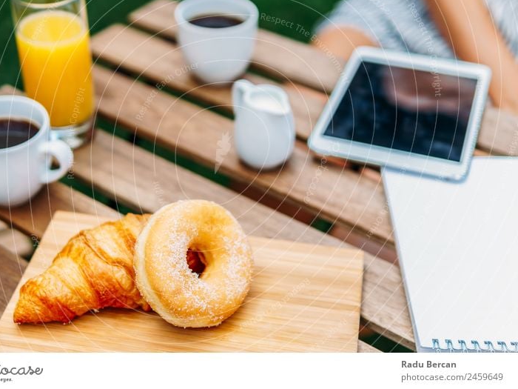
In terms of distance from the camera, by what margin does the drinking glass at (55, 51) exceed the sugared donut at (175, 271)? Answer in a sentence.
Taking the sugared donut at (175, 271) as the reference, the drinking glass at (55, 51) is farther away by 14.0 cm.
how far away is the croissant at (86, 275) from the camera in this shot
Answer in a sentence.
The camera is separated from the croissant at (86, 275) by 66.0 cm.
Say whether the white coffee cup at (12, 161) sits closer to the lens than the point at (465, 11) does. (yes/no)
Yes.
